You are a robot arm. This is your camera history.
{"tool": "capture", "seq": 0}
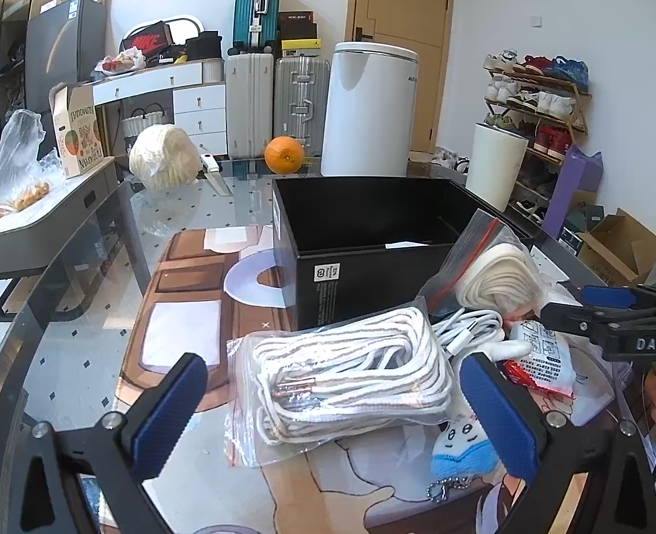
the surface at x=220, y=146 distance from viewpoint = 178.1 cm.
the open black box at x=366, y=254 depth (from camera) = 15.0 cm.
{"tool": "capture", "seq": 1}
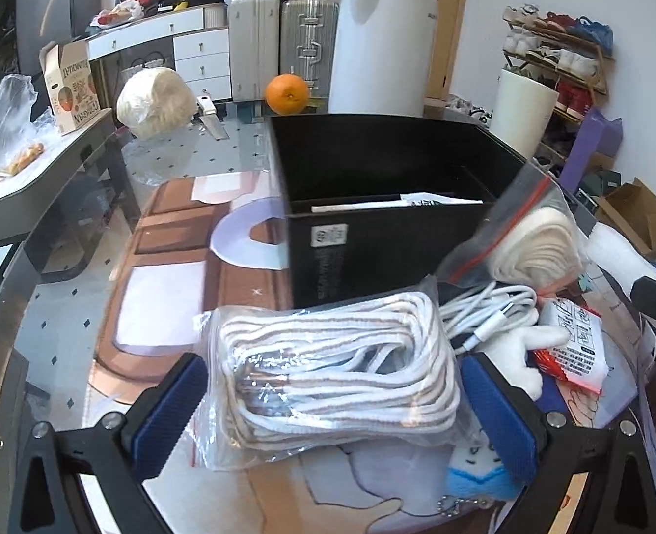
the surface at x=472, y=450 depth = 9.1 cm.
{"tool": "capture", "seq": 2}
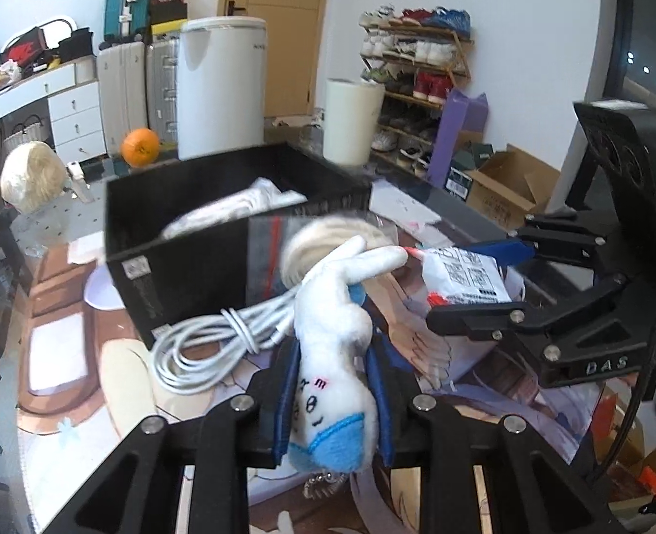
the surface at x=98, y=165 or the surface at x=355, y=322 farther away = The surface at x=98, y=165.
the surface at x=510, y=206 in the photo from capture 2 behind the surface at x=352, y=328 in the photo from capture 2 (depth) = 99.1 cm.
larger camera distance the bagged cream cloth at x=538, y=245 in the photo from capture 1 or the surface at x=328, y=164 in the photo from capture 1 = The surface at x=328, y=164 in the photo from capture 1.
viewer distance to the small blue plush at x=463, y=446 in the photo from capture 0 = 10.6 cm.
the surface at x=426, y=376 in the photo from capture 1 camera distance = 10.0 cm.
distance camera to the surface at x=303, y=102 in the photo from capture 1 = 38.3 cm.
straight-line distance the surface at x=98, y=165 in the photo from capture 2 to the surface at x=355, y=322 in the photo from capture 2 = 54.8 cm.
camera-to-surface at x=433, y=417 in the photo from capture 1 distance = 9.4 cm.
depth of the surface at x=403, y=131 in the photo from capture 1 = 20.6 cm.
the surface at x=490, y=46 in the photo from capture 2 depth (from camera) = 110.7 cm.
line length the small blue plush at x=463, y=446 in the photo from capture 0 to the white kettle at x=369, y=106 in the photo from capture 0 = 41.3 cm.
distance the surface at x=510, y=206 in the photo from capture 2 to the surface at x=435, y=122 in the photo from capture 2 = 68.8 cm.
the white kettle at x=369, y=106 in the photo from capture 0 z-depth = 38.3 cm.
